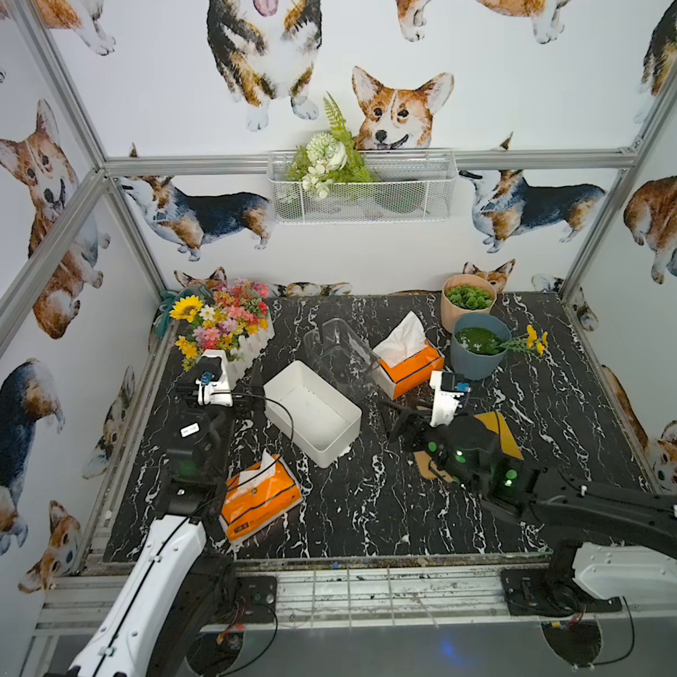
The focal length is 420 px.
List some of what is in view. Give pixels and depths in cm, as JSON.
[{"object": "peach succulent pot", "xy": [461, 295], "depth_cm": 106.8}, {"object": "aluminium frame post", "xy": [591, 255], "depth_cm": 113.9}, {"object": "blue-grey flower pot", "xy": [479, 342], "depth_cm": 103.7}, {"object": "yellow artificial flower sprig", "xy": [533, 342], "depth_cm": 93.4}]
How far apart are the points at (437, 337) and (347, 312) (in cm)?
26.3
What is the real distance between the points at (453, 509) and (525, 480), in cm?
30.6
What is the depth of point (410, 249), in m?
1.159
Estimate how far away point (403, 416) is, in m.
0.679
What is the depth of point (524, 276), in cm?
124.4
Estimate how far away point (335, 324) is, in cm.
104.2
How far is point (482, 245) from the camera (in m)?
1.153
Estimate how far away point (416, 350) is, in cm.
99.4
